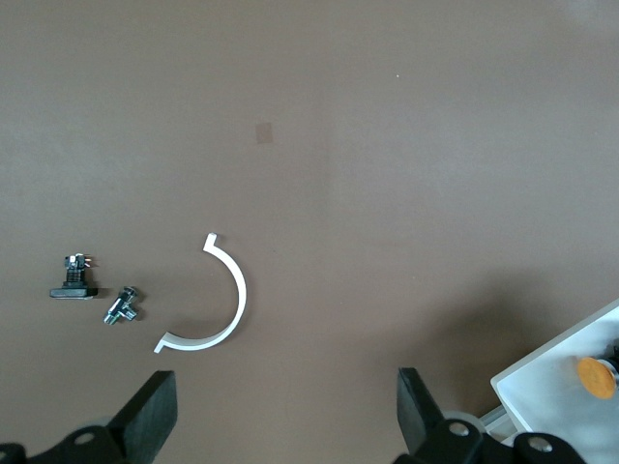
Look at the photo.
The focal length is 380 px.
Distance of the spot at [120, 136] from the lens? 53.5 centimetres
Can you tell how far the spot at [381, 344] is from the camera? 58.4 centimetres
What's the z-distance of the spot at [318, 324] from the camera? 57.6 centimetres
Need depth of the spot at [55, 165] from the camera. 53.5 centimetres
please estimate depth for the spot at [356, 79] 54.4 centimetres
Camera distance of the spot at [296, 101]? 54.3 centimetres
